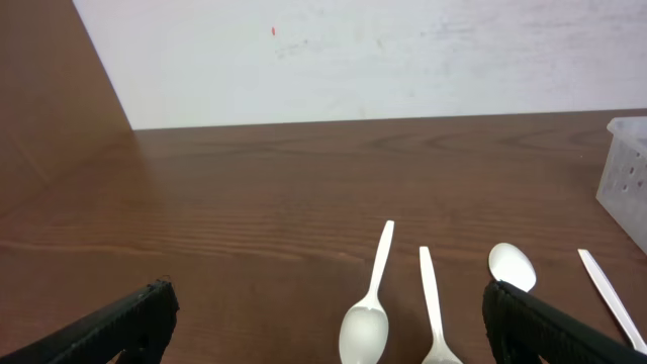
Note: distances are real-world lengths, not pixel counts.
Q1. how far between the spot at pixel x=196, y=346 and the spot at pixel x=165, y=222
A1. roughly 198 millimeters

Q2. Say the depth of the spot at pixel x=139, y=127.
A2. roughly 711 millimeters

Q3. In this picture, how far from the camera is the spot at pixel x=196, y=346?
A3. roughly 271 millimeters

